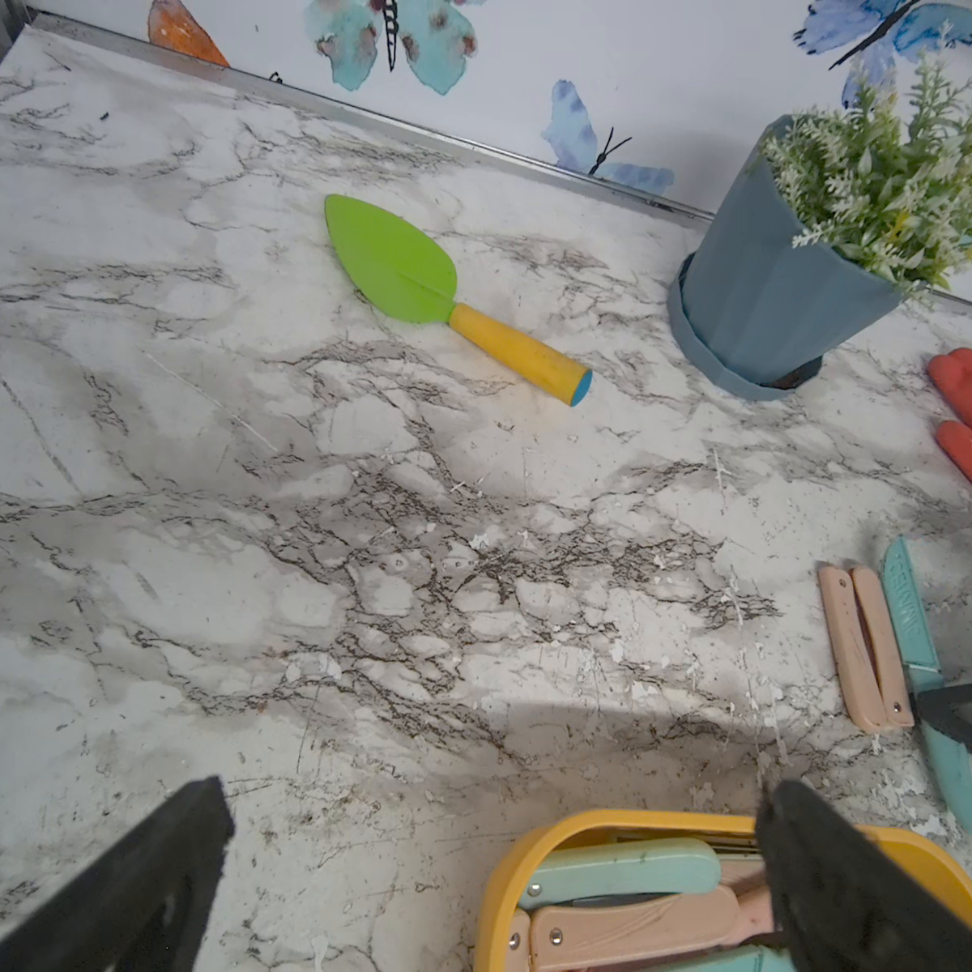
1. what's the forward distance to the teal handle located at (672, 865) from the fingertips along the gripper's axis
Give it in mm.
Approximately 85 millimeters.
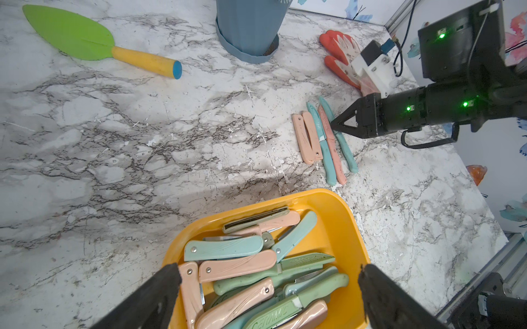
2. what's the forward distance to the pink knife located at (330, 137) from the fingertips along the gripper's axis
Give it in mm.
Approximately 304 millimeters.
